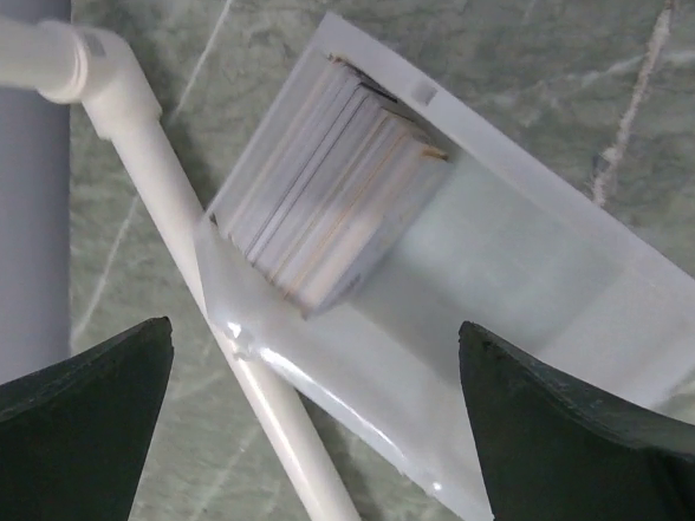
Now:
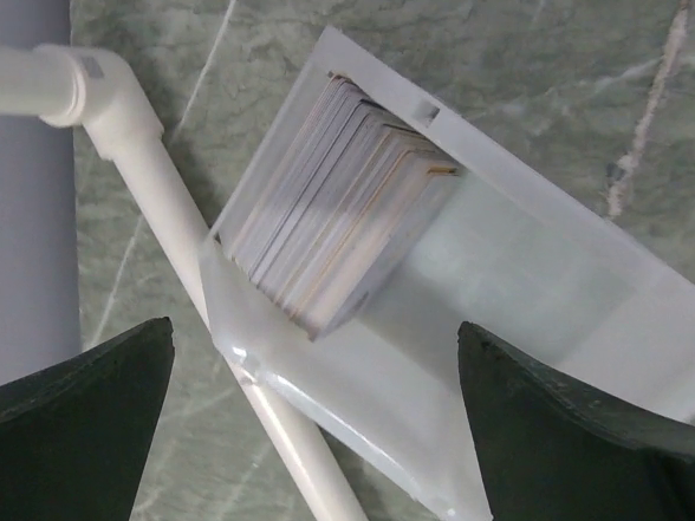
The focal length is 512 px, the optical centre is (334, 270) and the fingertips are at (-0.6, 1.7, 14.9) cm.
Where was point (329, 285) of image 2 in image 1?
[323, 265]
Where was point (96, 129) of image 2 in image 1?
[95, 107]
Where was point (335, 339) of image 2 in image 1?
[327, 319]
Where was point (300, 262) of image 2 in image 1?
[295, 243]
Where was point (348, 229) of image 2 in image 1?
[342, 212]
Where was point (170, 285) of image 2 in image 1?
[163, 267]
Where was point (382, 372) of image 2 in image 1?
[372, 353]
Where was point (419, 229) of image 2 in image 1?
[411, 213]
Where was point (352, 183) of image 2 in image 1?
[348, 166]
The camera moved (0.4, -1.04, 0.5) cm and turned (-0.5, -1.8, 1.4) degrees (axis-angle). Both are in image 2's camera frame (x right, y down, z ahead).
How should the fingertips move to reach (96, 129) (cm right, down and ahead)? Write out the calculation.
Match in image 1: (95, 107)
Lens distortion: small
With the camera's turn undone = (95, 107) rotated by (0.5, 1.8, -1.4) degrees = (110, 110)
Disparity in y = 110 - 129 = -19 px
Pixels from centre = 110 - 270 = -160 px
Depth = (focal length · move down - pixels from centre · move ahead) / disparity = (512 · (-1.04) - (-160) · 0.5) / (-19) = (-532.48 - (-80)) / (-19) = -452.48 / (-19) = 23.8 cm
Right of the camera = (x - centre x) · depth / focal length = (96 - 334) · 23.8 / 512 = -11.1 cm
Down from the camera = (y - centre y) · depth / focal length = (129 - 270) · 23.8 / 512 = -6.6 cm
From the fingertips = (right, down, depth) - fingertips = (-11.1, -6.6, 23.8) - (-0.6, 1.7, 14.9) = (-10.5, -8.3, 8.9) cm
Would closing now pinch that exact spot? no
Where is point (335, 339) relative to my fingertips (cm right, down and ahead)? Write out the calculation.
Match in image 1: (327, 319)
Lens distortion: small
With the camera's turn undone = (327, 319) rotated by (0.5, 1.8, -1.4) degrees = (344, 314)
Disparity in y = 314 - 339 = -25 px
Pixels from centre = 314 - 270 = 44 px
Depth = (focal length · move down - pixels from centre · move ahead) / disparity = (512 · (-1.04) - 44 · 0.5) / (-25) = (-532.48 - 22) / (-25) = -554.48 / (-25) = 22.2 cm
Right of the camera = (x - centre x) · depth / focal length = (335 - 334) · 22.2 / 512 = 0.0 cm
Down from the camera = (y - centre y) · depth / focal length = (339 - 270) · 22.2 / 512 = 3.0 cm
From the fingertips = (right, down, depth) - fingertips = (0.0, 3.0, 22.2) - (-0.6, 1.7, 14.9) = (0.6, 1.3, 7.3) cm
Would closing now pinch that exact spot? no
